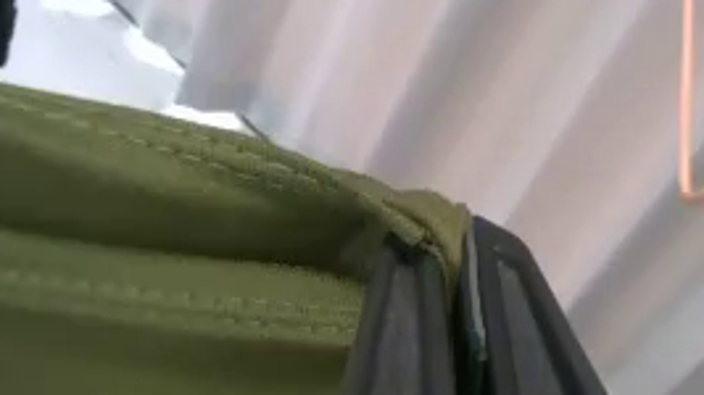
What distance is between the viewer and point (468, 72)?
133.6 centimetres

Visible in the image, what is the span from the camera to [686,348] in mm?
1180

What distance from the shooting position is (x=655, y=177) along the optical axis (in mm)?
1170

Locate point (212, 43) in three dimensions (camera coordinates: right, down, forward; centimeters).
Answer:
(-25.2, -27.9, 159.2)

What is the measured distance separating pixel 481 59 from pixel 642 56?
0.826 ft

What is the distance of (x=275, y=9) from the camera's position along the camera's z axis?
1564mm

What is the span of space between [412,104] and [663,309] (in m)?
0.498

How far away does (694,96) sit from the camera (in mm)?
1135

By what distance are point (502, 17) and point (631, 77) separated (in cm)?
21.6

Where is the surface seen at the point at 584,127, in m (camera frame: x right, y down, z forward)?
(0.341, -0.100, 1.245)

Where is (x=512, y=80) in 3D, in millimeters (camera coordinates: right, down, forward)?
(247, -177, 1309)

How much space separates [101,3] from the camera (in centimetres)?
182.4

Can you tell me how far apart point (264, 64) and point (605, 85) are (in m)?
0.677

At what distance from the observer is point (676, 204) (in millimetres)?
1147

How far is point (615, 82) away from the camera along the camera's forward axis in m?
1.197

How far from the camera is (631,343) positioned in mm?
1263
